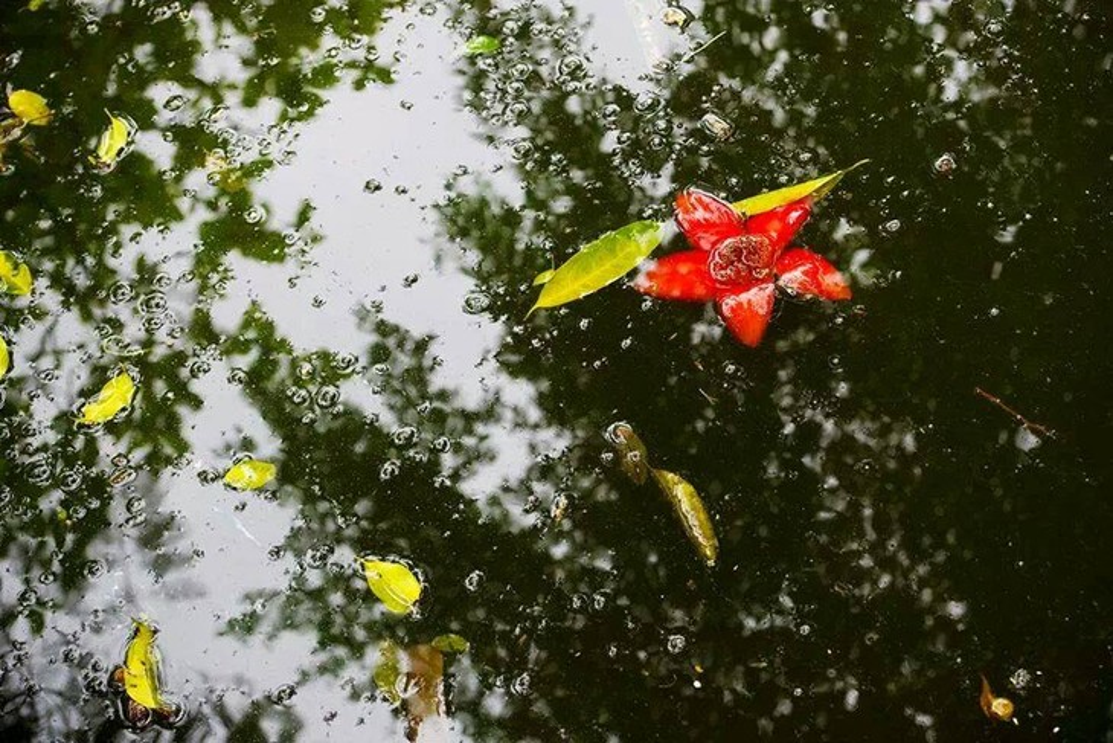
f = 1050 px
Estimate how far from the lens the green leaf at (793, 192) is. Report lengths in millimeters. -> 604 millimeters
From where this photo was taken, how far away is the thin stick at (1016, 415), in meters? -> 0.562 meters
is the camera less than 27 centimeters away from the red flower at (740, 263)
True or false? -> False
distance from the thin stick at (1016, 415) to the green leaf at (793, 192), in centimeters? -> 17.2 centimeters
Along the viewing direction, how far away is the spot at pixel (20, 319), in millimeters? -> 637 millimeters
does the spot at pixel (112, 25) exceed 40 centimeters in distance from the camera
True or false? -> True
